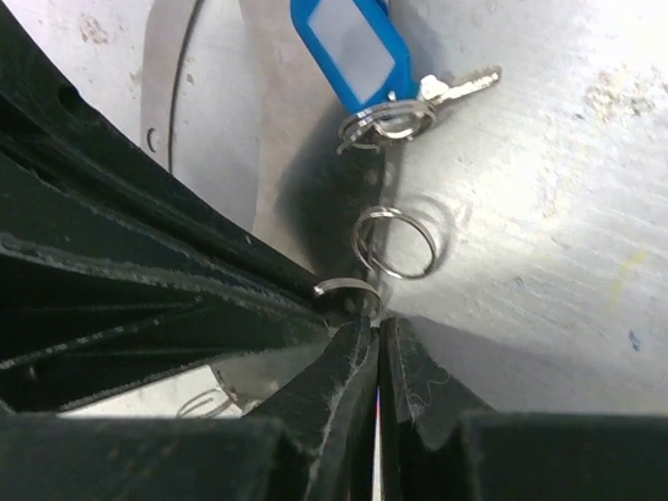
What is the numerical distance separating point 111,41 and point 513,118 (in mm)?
171

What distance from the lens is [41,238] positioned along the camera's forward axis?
10.1 centimetres

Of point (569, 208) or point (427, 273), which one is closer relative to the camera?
point (569, 208)

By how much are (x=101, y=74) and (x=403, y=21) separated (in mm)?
147

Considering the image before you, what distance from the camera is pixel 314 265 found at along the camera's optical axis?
6.58 inches

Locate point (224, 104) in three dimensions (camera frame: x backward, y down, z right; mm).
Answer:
(-181, -48, -36)

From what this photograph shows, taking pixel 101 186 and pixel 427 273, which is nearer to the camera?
pixel 101 186

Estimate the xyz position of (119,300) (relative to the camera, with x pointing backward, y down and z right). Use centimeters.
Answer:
(-12.6, 1.1, -4.8)

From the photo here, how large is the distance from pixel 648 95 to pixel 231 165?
0.129 m

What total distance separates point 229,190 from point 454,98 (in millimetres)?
91

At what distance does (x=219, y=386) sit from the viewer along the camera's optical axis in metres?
0.214

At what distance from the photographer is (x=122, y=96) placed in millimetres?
220

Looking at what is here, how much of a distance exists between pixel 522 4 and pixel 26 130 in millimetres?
104

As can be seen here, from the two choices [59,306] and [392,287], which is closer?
[59,306]

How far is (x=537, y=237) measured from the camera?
11.9cm

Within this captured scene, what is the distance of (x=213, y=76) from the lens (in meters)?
0.183

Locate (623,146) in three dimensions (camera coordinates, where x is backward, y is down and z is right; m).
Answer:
(-0.103, -0.021, 0.059)

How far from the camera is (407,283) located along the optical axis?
145 mm

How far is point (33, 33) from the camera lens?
0.258 meters

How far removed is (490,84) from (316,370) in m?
0.075

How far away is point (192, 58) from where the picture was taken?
0.188 meters

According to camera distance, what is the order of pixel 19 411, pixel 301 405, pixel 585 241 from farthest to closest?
pixel 19 411 > pixel 585 241 > pixel 301 405

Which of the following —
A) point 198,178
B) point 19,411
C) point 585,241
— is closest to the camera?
point 585,241
